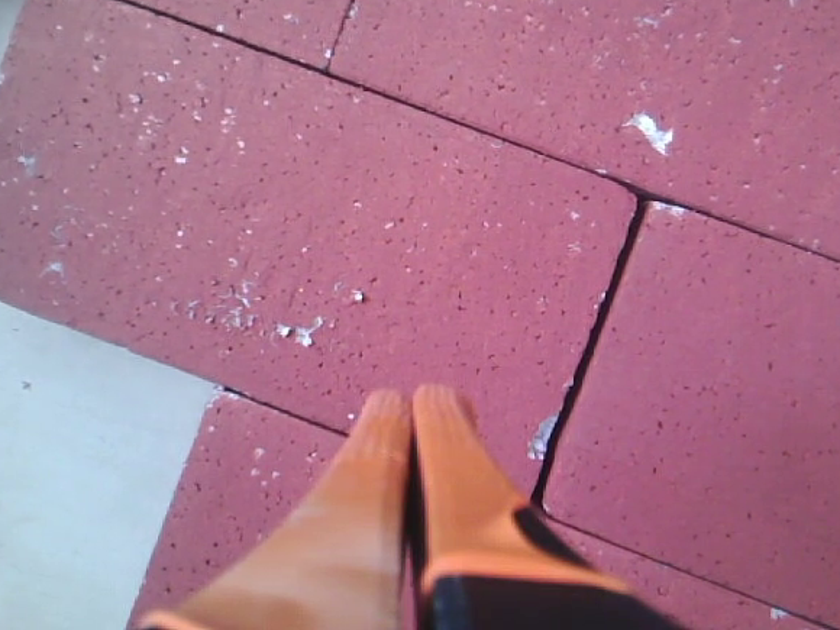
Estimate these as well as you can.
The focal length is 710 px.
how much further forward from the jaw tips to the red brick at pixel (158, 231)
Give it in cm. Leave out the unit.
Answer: 15.0
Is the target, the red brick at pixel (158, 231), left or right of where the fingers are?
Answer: left
